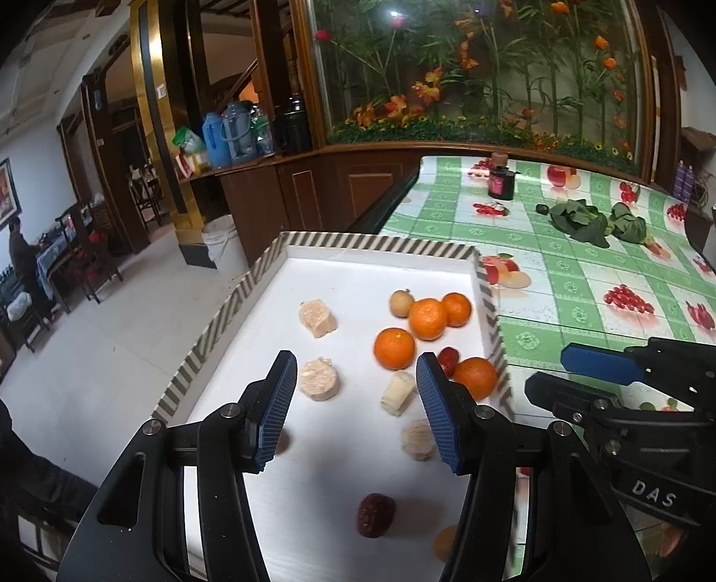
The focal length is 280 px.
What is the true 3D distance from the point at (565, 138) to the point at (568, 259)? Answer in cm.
Approximately 117.5 cm

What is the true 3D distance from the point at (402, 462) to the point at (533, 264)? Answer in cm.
Approximately 28.5 cm

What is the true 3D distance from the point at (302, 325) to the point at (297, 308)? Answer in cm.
Approximately 2.4 cm

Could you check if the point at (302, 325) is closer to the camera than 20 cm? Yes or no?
No

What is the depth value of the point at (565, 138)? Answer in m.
Approximately 0.917 m

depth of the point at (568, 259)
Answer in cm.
Approximately 30.2 cm

